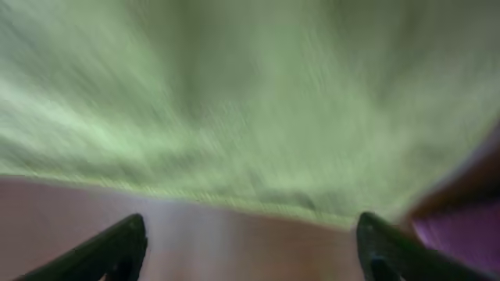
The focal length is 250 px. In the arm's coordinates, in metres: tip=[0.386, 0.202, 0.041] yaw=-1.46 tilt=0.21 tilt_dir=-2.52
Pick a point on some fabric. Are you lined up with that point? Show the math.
Fabric: pixel (292, 108)
Spot straight below the gripper: (237, 146)
Gap right in the image ~ 0.028 m
Gap up in the image ~ 0.023 m
Image right, in the arm's axes = (cos(yaw), sin(yaw)) = (cos(-1.46), sin(-1.46)) = (0.111, -0.994)
Image up, in the arm's axes = (-sin(yaw), cos(yaw)) = (0.994, 0.111)
Move = gap right * image right + gap up * image up = 0.028 * (0.111, -0.994) + 0.023 * (0.994, 0.111) = (0.026, -0.025) m
Target = tip + move = (0.386, 0.202) + (0.026, -0.025) = (0.412, 0.177) m
Distance to move = sqrt(0.026**2 + (-0.025)**2) = 0.036 m
Lined up (within 0.02 m)? 0.036 >= 0.02, so no
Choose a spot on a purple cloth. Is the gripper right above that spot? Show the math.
Purple cloth: pixel (461, 232)
Spot straight below the gripper: (237, 146)
Gap right in the image ~ 0.159 m
Gap up in the image ~ -0.076 m
Image right, in the arm's axes = (cos(yaw), sin(yaw)) = (cos(-1.46), sin(-1.46)) = (0.111, -0.994)
Image up, in the arm's axes = (-sin(yaw), cos(yaw)) = (0.994, 0.111)
Move = gap right * image right + gap up * image up = 0.159 * (0.111, -0.994) + (-0.076) * (0.994, 0.111) = (-0.058, -0.166) m
Target = tip + move = (0.386, 0.202) + (-0.058, -0.166) = (0.328, 0.036) m
Distance to move = sqrt((-0.058)**2 + (-0.166)**2) = 0.176 m
Lined up (within 0.02 m)? 0.176 >= 0.02, so no
